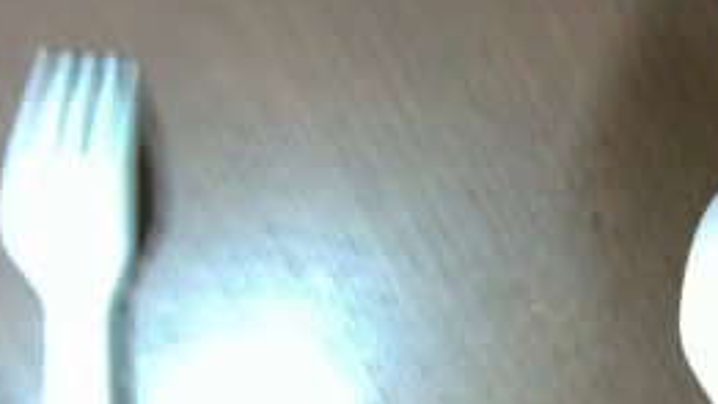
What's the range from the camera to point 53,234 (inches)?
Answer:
8.6
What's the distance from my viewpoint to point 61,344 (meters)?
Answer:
0.226
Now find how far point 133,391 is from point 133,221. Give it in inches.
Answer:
1.7
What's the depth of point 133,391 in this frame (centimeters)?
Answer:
22.7
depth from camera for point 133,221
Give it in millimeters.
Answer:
217
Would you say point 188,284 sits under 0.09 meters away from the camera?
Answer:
no
